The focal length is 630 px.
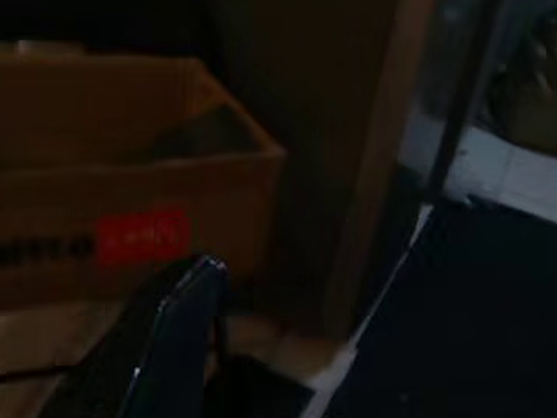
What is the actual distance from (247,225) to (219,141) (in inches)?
4.77

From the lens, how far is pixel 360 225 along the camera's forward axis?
3.628 feet

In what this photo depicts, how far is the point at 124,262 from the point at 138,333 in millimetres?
658

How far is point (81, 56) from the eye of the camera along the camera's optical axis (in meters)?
0.903

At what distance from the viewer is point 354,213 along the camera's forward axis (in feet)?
3.581

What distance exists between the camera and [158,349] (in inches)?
3.22

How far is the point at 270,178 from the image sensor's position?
2.450 ft

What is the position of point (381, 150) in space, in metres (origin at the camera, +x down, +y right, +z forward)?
(-0.098, 0.172, 1.030)

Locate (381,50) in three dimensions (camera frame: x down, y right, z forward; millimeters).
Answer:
(-247, 160, 953)

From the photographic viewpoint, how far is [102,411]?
0.239ft

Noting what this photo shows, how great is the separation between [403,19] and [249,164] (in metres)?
0.383

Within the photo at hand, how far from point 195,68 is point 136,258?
0.332m

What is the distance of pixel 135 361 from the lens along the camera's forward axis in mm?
79

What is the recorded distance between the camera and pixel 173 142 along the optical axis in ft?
2.759

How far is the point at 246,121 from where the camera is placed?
31.39 inches

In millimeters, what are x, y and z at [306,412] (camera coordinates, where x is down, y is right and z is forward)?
(367, 52, 1143)
